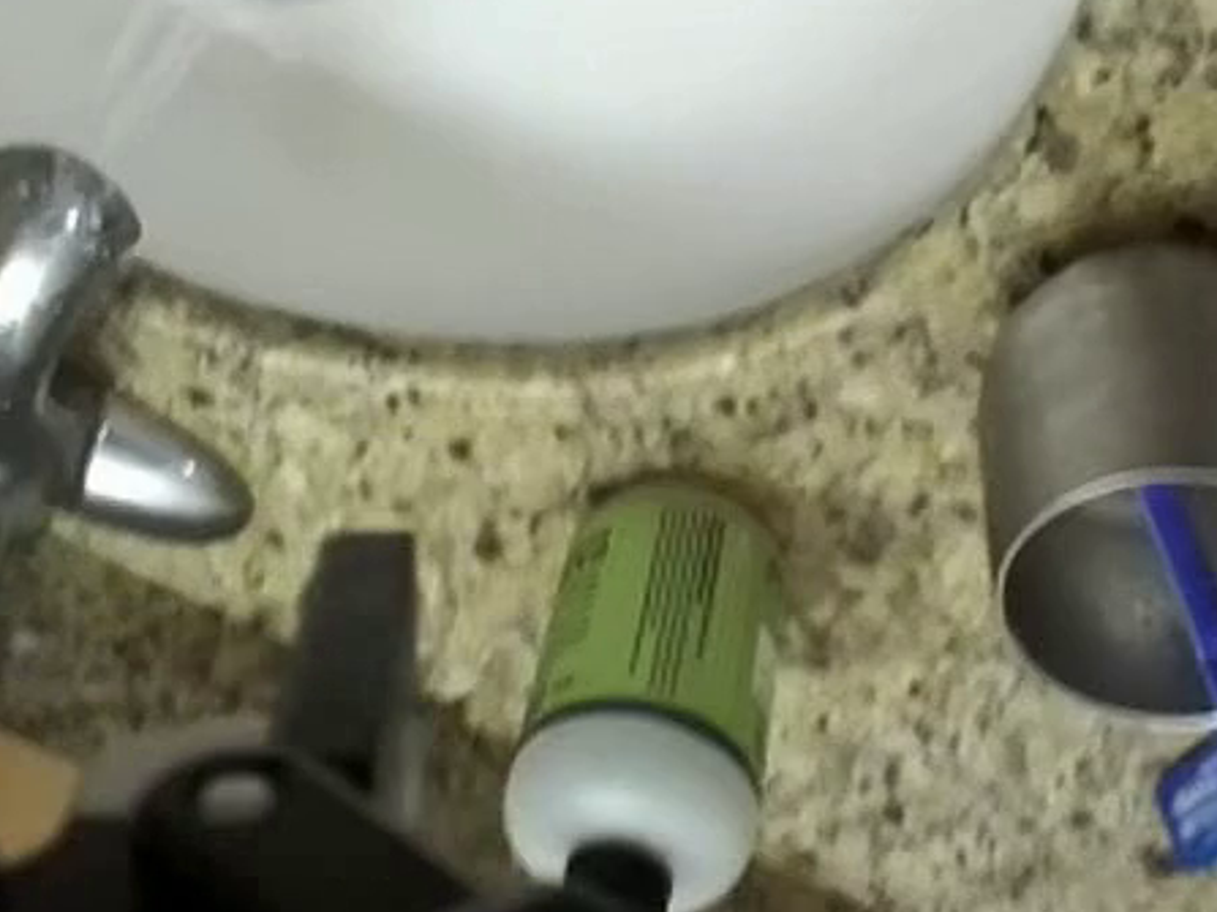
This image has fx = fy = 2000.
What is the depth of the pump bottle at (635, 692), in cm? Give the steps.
True span ≈ 6.4 cm
Edges: (537, 666), (766, 727)
Apparent span = √((766 - 537)² + (727 - 666)²) = 237 px
Distance = focal length · true span / apparent span = 2000 · 6.4 / 237 = 54.0 cm
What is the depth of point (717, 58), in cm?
52.3
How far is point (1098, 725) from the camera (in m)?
0.622
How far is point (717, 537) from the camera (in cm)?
57.4
